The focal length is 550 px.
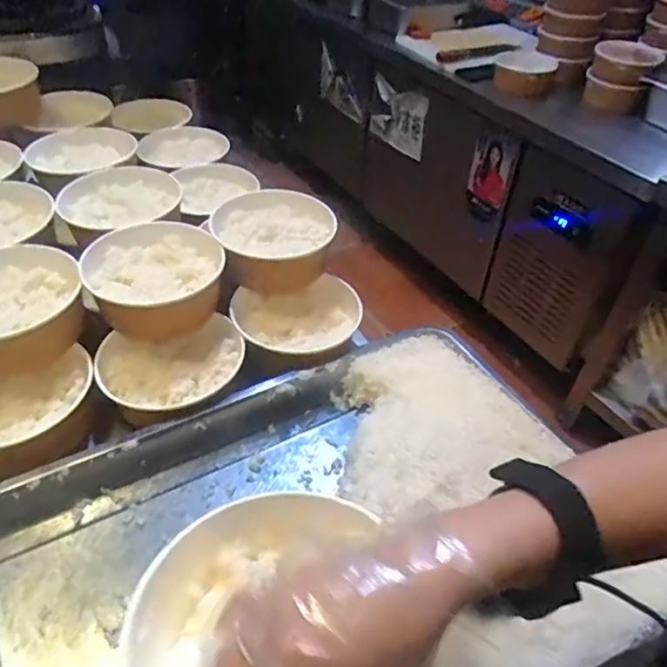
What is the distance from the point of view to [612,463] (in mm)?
303

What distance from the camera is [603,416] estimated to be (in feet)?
4.840

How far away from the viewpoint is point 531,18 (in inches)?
65.91

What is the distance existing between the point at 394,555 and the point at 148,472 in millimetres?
379

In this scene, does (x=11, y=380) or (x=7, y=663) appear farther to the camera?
(x=11, y=380)

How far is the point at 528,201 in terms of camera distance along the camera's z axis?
4.581ft

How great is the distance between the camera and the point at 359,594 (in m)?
0.231

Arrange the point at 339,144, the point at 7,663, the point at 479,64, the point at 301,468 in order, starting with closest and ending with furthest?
the point at 7,663 → the point at 301,468 → the point at 479,64 → the point at 339,144

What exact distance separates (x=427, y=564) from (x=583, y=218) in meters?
1.259

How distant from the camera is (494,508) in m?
0.281

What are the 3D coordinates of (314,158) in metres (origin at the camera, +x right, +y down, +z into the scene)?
(-0.074, -0.695, 2.197)

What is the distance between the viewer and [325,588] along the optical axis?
23.6cm

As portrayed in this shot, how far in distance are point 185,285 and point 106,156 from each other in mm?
379

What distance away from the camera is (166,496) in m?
0.553

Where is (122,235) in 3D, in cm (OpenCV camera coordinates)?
(-26.1, -12.1, 68.2)

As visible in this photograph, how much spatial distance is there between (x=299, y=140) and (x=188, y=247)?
1638mm

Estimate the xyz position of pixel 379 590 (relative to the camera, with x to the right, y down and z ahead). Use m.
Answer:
(0.019, 0.109, 0.233)

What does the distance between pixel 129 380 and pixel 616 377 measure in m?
1.256

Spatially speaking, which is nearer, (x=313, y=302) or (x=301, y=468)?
(x=301, y=468)

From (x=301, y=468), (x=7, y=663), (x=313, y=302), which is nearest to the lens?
(x=7, y=663)

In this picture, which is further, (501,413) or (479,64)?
(479,64)

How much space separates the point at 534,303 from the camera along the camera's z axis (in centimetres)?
152.7

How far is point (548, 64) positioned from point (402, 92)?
1.391 ft
